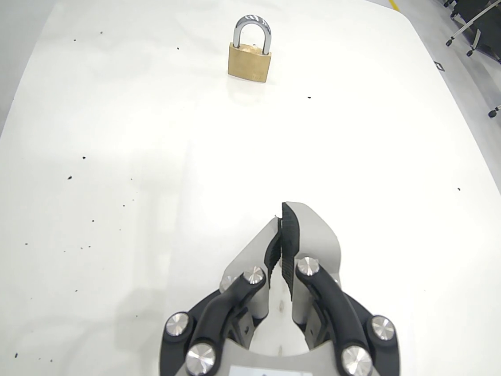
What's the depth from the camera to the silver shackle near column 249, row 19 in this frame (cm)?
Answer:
19.3 cm.
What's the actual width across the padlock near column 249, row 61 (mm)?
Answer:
42 mm.
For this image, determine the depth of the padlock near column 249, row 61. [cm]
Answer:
22.5 cm.
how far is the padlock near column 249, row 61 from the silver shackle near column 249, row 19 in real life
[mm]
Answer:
38 mm.
